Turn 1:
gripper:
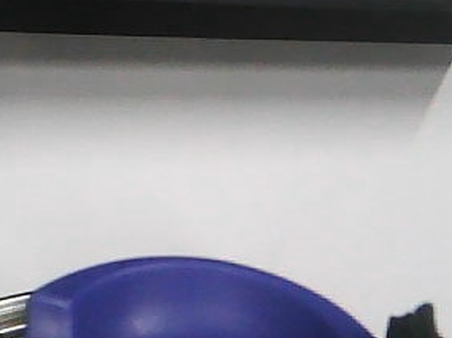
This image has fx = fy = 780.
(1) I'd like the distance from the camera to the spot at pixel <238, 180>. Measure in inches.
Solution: The camera is 18.2 inches from the spot at pixel <238, 180>.
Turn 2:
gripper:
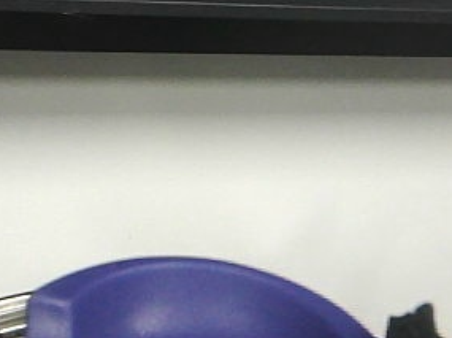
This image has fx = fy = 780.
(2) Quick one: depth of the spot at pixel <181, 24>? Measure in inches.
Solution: That's 13.2 inches.
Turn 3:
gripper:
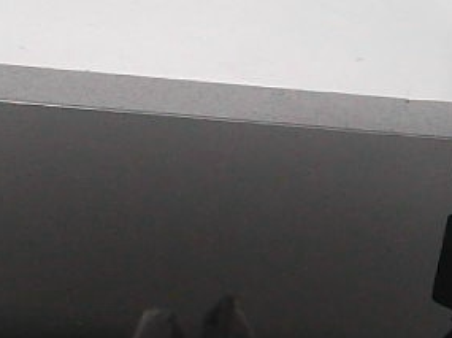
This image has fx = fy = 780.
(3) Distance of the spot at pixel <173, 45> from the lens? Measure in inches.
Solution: Roughly 21.4 inches from the viewpoint.
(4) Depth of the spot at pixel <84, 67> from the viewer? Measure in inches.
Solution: That's 21.5 inches.
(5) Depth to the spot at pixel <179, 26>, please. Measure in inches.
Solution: Roughly 21.2 inches from the viewpoint.
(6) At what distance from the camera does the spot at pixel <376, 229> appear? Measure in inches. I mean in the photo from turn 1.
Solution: I'd say 20.2 inches.
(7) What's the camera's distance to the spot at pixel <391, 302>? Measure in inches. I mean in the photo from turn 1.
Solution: 21.0 inches or so.
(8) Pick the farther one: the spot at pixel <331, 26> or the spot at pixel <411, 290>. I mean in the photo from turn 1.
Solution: The spot at pixel <411, 290> is the more distant one.
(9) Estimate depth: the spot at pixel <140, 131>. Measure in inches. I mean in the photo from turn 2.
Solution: 16.2 inches from the camera.
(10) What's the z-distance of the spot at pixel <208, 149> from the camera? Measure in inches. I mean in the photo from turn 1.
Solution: It's roughly 17.7 inches from the lens.
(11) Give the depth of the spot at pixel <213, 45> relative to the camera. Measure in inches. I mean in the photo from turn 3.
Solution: The spot at pixel <213, 45> sits about 21.4 inches away.
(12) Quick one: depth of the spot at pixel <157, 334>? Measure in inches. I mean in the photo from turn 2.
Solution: 4.8 inches.
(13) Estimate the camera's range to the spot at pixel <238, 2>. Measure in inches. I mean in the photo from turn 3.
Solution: 21.0 inches or so.
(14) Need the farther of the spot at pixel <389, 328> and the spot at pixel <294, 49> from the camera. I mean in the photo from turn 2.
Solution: The spot at pixel <294, 49> is the more distant one.
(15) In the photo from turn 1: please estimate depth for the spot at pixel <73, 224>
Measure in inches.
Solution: Somewhere near 16.8 inches.
